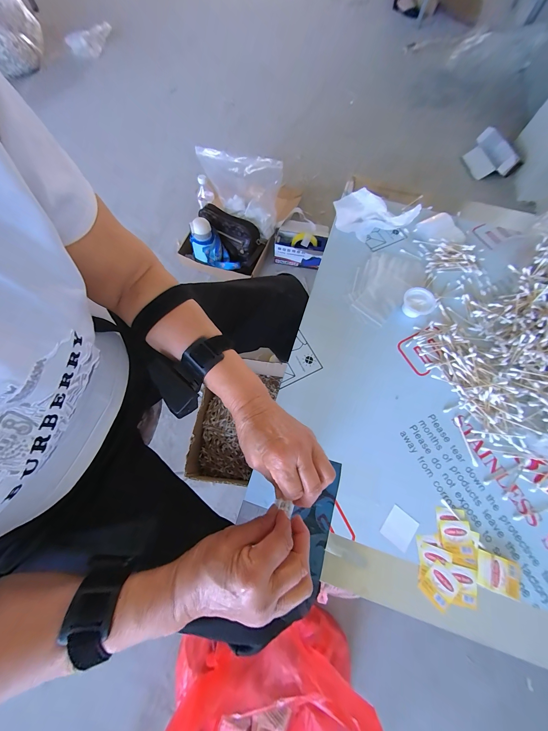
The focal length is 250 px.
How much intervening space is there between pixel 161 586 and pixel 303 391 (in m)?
0.289

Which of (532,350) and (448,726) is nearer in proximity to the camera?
(532,350)

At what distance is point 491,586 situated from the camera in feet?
1.033

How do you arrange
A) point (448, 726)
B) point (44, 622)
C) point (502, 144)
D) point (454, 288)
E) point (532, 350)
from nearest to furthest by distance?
1. point (44, 622)
2. point (532, 350)
3. point (454, 288)
4. point (448, 726)
5. point (502, 144)

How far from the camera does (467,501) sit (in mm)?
356

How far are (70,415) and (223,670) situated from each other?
0.693m

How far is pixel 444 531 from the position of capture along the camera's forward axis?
1.121ft

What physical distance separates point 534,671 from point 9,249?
1257mm

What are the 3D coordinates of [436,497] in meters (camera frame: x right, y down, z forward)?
(0.234, 0.190, 0.359)

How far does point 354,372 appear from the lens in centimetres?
42.1

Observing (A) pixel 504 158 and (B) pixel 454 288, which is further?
(A) pixel 504 158

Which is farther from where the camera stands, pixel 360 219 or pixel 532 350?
pixel 360 219

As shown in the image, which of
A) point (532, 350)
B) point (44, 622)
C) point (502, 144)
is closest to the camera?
point (44, 622)

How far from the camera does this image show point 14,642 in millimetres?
182

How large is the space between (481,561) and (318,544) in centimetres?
21.3

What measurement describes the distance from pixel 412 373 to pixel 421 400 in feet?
0.153

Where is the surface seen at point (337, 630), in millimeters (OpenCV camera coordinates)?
(156, 650, 612)

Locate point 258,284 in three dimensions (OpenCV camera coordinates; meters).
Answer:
(-0.026, -0.140, 0.428)

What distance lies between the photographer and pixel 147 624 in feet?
0.664

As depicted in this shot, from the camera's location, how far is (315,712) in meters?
0.512

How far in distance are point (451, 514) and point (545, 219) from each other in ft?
1.621

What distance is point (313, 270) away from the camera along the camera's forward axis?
1.062 metres

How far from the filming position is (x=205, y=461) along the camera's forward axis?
742 mm
